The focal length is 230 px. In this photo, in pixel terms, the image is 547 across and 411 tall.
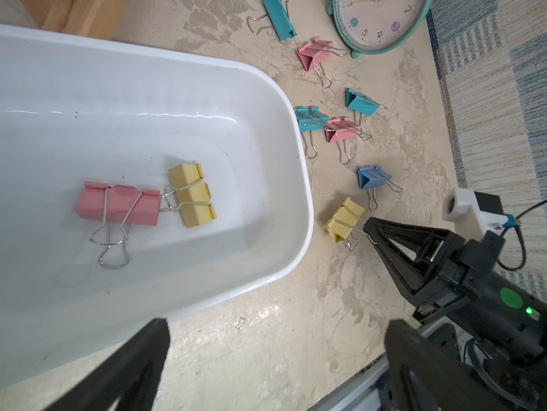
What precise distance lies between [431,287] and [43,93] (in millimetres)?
332

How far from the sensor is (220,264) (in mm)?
215

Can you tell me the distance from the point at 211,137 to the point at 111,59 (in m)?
0.09

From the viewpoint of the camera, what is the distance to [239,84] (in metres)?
0.19

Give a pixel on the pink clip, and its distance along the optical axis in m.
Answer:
[119,208], 0.175 m

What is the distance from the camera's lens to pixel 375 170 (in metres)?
0.34

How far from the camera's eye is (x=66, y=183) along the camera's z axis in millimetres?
168

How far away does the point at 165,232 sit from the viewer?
197 millimetres

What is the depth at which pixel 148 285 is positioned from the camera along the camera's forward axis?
18.7 cm

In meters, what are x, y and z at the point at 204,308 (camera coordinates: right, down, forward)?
(-0.043, 0.060, 0.149)

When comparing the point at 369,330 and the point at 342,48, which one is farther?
the point at 342,48

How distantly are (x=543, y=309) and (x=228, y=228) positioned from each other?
280 millimetres

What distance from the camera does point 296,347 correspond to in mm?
253

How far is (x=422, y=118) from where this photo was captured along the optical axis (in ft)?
1.41

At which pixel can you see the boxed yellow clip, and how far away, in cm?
[191,198], 19.4 cm

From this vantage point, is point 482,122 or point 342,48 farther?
point 482,122

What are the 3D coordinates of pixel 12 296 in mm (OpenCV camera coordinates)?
(-165, 54, 151)

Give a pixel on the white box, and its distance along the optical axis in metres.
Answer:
(104, 107), 0.181 metres

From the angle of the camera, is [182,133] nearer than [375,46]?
Yes

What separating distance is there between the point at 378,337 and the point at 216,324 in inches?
9.12
